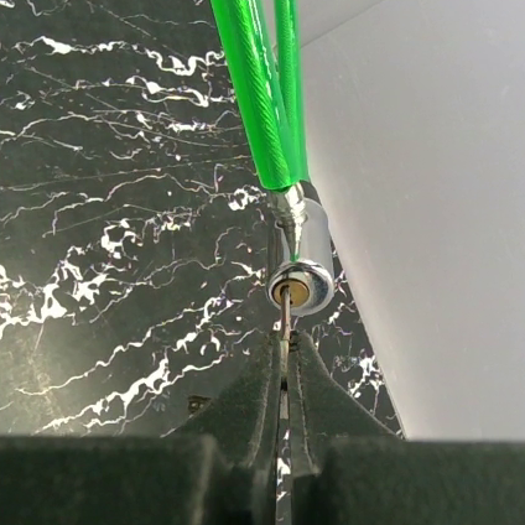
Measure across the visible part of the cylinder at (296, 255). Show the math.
True size ~ 2.0 cm
Endpoints: (269, 258), (331, 253)
Apparent size = sqrt((331 - 269)**2 + (258 - 253)**2) = 62 px
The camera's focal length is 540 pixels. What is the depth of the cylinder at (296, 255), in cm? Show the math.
Distance = focal length * true size / apparent size = 540 * 2.0 / 62 = 17.4 cm
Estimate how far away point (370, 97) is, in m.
0.748
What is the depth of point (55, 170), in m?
0.462
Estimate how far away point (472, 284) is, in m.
0.745
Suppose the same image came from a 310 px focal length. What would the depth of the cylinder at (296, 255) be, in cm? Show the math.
Distance = focal length * true size / apparent size = 310 * 2.0 / 62 = 10.0 cm
